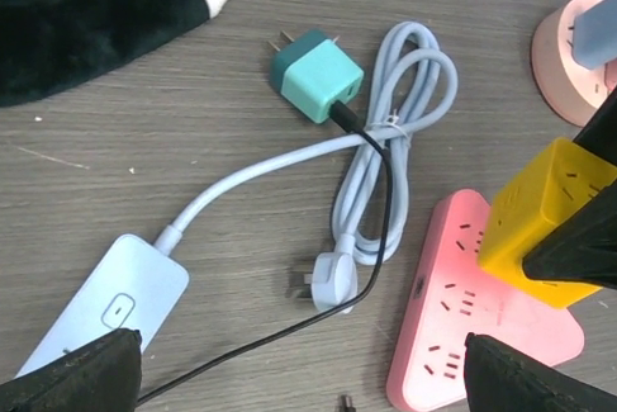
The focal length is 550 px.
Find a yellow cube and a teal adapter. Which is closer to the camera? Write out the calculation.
Yellow cube: pixel (565, 175), depth ≈ 27.4 cm
Teal adapter: pixel (316, 76), depth ≈ 33.0 cm
Depths: 27.4 < 33.0
Closer: yellow cube
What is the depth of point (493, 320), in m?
0.351
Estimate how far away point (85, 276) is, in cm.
30.0
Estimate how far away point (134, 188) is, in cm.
31.5
